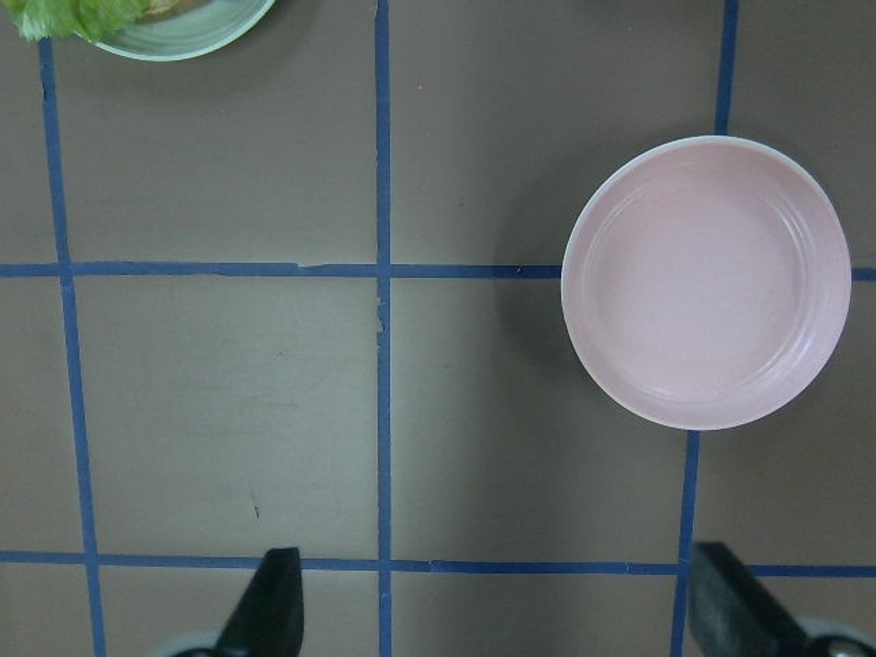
Q: What depth does the camera see the pink plate @ x=706, y=270 at? Tell me briefly.
A: The camera is 47 cm from the pink plate @ x=706, y=270.
Q: Quick one: is the pink plate @ x=706, y=270 under 40 cm wide? Reply YES or NO.
A: YES.
